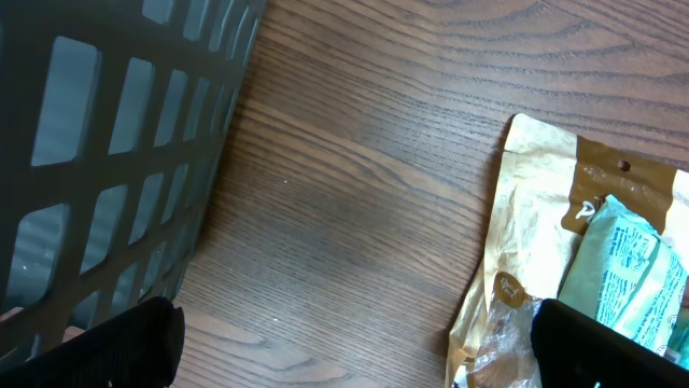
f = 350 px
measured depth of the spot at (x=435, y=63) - 22.4 centimetres
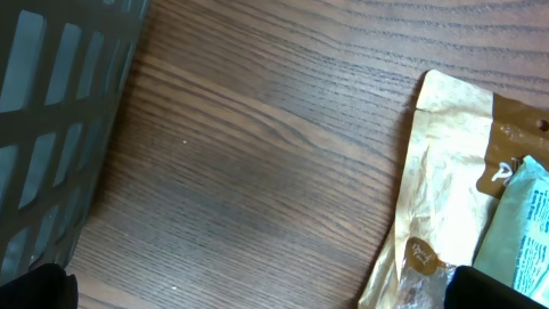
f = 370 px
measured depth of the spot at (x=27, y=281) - 7.6 centimetres
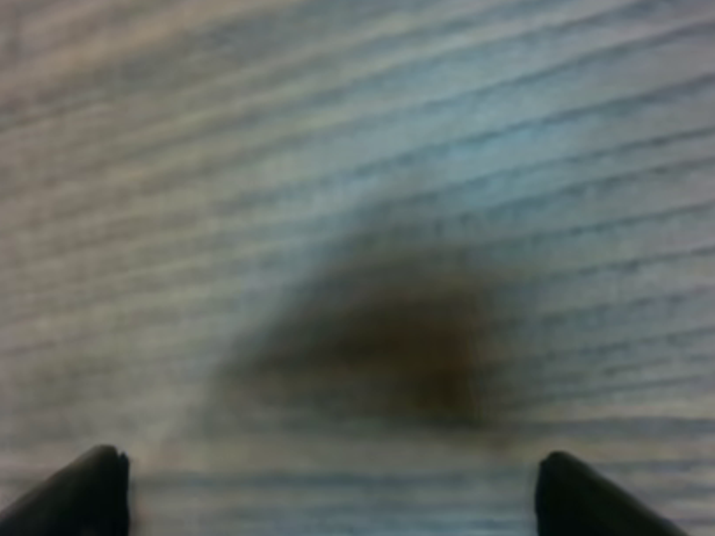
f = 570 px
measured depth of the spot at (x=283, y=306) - 13.1 centimetres
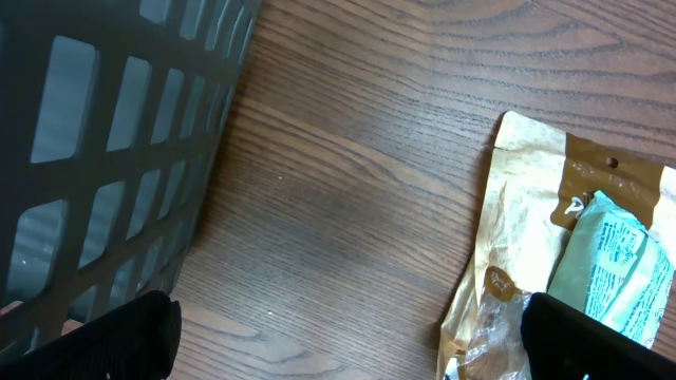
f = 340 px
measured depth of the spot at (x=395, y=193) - 24.1 centimetres
